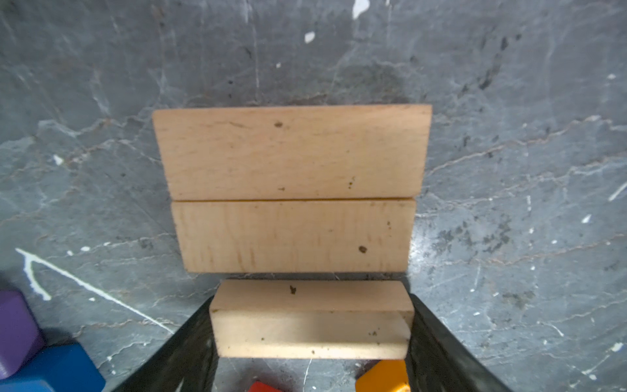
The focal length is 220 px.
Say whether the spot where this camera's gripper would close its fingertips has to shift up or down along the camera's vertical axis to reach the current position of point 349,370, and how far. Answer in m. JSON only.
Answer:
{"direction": "down", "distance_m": 0.036}

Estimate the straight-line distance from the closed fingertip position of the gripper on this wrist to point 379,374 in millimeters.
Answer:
47

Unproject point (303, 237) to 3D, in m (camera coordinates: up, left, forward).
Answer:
(-0.015, 0.003, 0.070)

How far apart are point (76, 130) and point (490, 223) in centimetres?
15.2

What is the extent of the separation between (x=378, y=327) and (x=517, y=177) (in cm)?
7.1

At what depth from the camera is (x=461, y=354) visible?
67 millimetres

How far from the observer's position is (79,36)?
0.216 ft

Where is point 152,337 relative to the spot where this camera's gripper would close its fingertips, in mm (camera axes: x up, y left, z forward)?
(-16, 75, 10)

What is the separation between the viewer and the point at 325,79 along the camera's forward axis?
0.069m

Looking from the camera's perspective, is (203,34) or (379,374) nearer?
(203,34)

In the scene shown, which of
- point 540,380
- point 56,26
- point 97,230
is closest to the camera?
point 56,26

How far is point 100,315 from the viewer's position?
100 millimetres

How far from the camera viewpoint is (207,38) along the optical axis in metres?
0.066

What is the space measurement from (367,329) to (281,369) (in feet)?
0.193

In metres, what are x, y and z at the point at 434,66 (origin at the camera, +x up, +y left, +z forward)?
(0.034, -0.038, 0.068)

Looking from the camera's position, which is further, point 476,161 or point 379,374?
point 379,374

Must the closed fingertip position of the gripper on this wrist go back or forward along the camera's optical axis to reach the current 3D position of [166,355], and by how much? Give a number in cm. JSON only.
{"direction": "back", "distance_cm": 2.7}

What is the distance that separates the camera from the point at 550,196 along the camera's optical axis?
0.081m

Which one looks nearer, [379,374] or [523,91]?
[523,91]

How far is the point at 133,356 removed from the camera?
0.355 ft

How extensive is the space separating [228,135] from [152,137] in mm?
35

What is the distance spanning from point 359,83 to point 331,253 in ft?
0.169

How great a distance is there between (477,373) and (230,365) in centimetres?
10.6

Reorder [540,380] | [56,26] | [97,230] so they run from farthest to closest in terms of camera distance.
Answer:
[540,380] > [97,230] > [56,26]

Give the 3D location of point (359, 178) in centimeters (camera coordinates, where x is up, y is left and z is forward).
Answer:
(0.2, -1.4, 6.4)

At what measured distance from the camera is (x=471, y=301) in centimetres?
9.6

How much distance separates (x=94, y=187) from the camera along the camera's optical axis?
3.18 inches
